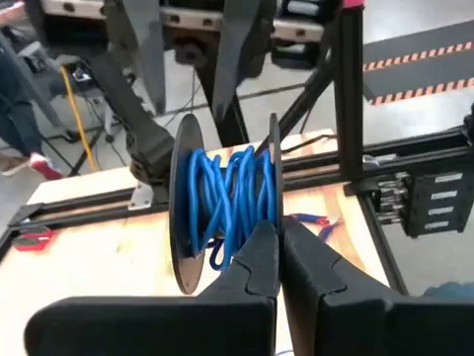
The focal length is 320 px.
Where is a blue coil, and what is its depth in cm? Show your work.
Location: (236, 216)
Endpoints: (188, 209), (275, 207)
Size in pixels = √((275 - 188)² + (209 - 207)²) = 87 px
Real size ≈ 3.2 cm
Distance = focal length × real size / size in pixels = 320 × 3.2 / 87 = 11.8 cm
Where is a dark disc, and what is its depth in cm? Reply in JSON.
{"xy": [188, 263], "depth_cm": 11.6}
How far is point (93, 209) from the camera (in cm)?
70.0
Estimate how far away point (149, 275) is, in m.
0.544
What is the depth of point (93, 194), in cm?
75.0
